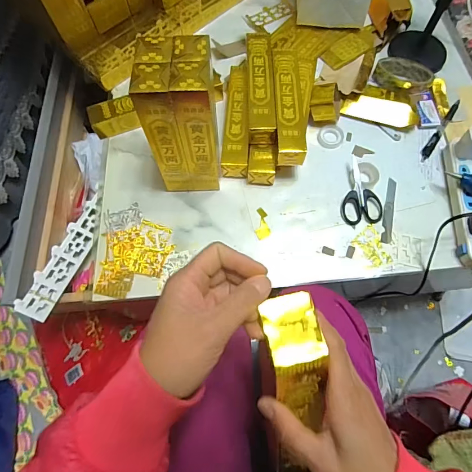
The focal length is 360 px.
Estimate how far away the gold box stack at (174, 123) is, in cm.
49.6
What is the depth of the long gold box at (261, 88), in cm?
59.5
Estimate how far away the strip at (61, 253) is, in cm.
61.6
